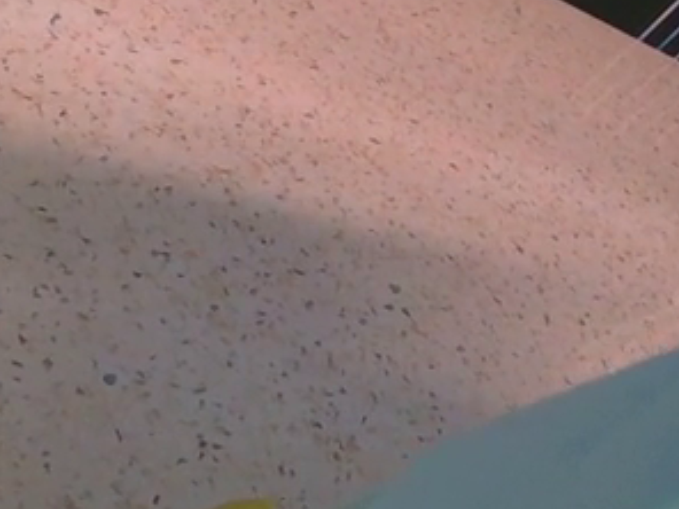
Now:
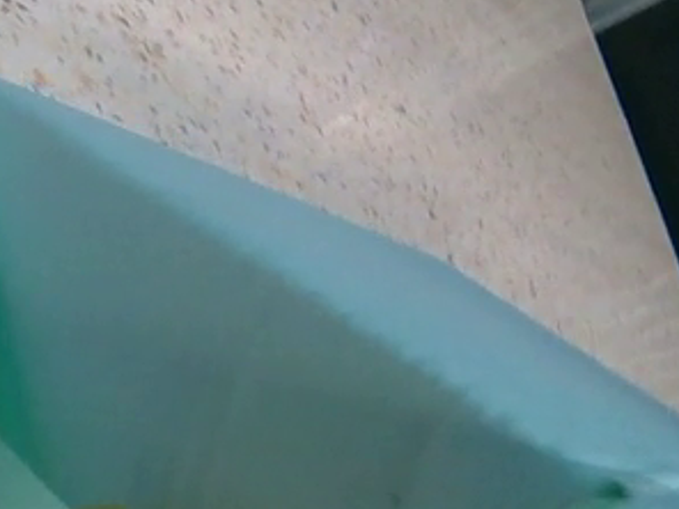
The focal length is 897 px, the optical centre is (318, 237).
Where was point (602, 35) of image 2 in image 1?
out of view
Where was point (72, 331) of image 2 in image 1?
out of view
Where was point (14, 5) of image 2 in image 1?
[214, 448]
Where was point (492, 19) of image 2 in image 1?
out of view
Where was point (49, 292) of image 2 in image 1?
out of view
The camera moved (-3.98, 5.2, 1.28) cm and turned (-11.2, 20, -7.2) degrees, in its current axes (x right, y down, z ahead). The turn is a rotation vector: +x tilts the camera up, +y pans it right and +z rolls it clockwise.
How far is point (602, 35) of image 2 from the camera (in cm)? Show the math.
Same point in image 1: out of view, so can't triangulate
Depth by eye ≈ 78.0 cm
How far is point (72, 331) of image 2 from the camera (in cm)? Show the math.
Same point in image 1: out of view, so can't triangulate
Depth by eye ≈ 10.5 cm
